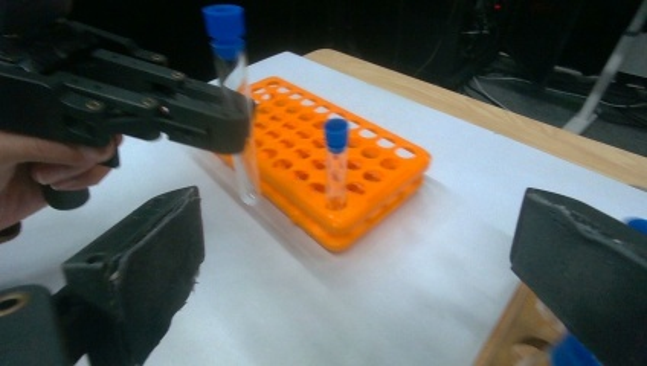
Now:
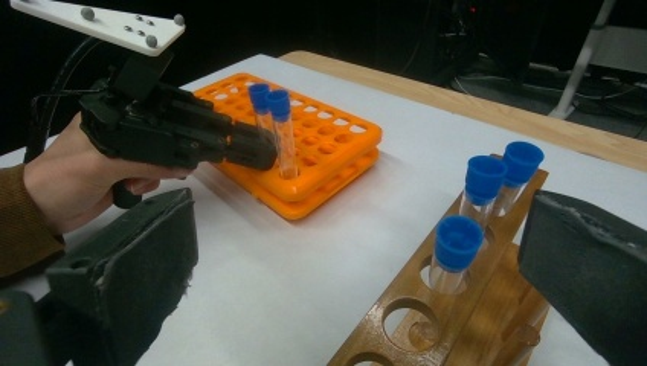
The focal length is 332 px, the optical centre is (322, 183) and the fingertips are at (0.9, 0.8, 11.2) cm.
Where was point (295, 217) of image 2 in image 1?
[337, 248]
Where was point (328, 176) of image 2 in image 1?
[377, 206]
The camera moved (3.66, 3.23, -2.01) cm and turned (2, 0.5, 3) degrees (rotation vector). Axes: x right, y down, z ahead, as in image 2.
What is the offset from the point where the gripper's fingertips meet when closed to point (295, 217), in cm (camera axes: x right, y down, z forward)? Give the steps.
In image 1: (337, 248)
Lens distortion: small
Corrected for the turn = (337, 248) rotated by (-2, -0.5, -3) degrees = (338, 259)
Shift in x = 338 − 295 = 43 px
Pixels from centre = 338 − 322 = 16 px
Depth = (focal length × move right − pixels from centre × move ahead) / shift = (332 × 3.66 − 16 × (-2.01)) / 43 = (1215.12 − (-32.16)) / 43 = 1247.28 / 43 = 29.0 cm
Right of the camera = (x − centre x) × depth / focal length = (295 − 322) × 29.0 / 332 = -2.4 cm
Down from the camera = (y − centre y) × depth / focal length = (217 − 183) × 29.0 / 332 = 3.0 cm
From the fingertips = (right, down, depth) − fingertips = (-2.4, 3.0, 29.0) − (0.9, 0.8, 11.2) = (-3.3, 2.2, 17.8) cm
Between the fingers? no
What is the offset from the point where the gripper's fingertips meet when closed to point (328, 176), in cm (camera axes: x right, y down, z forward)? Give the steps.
In image 1: (377, 206)
Lens distortion: small
Corrected for the turn = (377, 206) rotated by (-2, -0.5, -3) degrees = (376, 215)
Shift in x = 376 − 328 = 48 px
Pixels from centre = 376 − 322 = 54 px
Depth = (focal length × move right − pixels from centre × move ahead) / shift = (332 × 3.66 − 54 × (-2.01)) / 48 = (1215.12 − (-108.54)) / 48 = 1323.66 / 48 = 27.6 cm
Right of the camera = (x − centre x) × depth / focal length = (328 − 322) × 27.6 / 332 = 0.5 cm
Down from the camera = (y − centre y) × depth / focal length = (176 − 183) × 27.6 / 332 = -0.6 cm
From the fingertips = (right, down, depth) − fingertips = (0.5, -0.6, 27.6) − (0.9, 0.8, 11.2) = (-0.4, -1.4, 16.4) cm
Between the fingers? no
